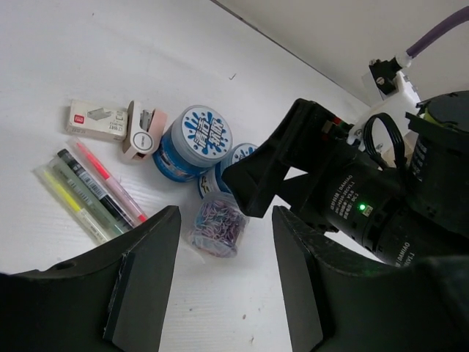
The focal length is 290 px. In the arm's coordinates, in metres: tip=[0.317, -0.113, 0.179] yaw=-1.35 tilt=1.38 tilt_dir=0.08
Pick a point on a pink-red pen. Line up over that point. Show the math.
Pink-red pen: pixel (82, 147)
Where the gripper would land: (127, 260)
Gap right in the image: about -0.063 m
Gap up in the image: about 0.099 m
Image right, in the arm's axes = (cos(yaw), sin(yaw)) = (cos(-1.35), sin(-1.35)) = (0.219, -0.976)
Image up, in the arm's axes = (-sin(yaw), cos(yaw)) = (0.976, 0.219)
Move = gap right * image right + gap up * image up = -0.063 * (0.219, -0.976) + 0.099 * (0.976, 0.219) = (0.083, 0.083) m
Goal = tip + move = (0.317, -0.113) + (0.083, 0.083) = (0.400, -0.030) m
Length of the move = sqrt(0.083^2 + 0.083^2) = 0.117 m
Lined up before the move (within 0.02 m)? 0.117 >= 0.02, so no
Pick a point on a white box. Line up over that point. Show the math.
White box: pixel (90, 120)
Where the gripper would land: (127, 260)
Gap right in the image: about -0.062 m
Gap up in the image: about 0.125 m
Image right, in the arm's axes = (cos(yaw), sin(yaw)) = (cos(-1.35), sin(-1.35)) = (0.219, -0.976)
Image up, in the arm's axes = (-sin(yaw), cos(yaw)) = (0.976, 0.219)
Move = gap right * image right + gap up * image up = -0.062 * (0.219, -0.976) + 0.125 * (0.976, 0.219) = (0.108, 0.088) m
Goal = tip + move = (0.317, -0.113) + (0.108, 0.088) = (0.425, -0.025) m
Length of the move = sqrt(0.108^2 + 0.088^2) = 0.139 m
Lined up before the move (within 0.02 m)? 0.139 >= 0.02, so no
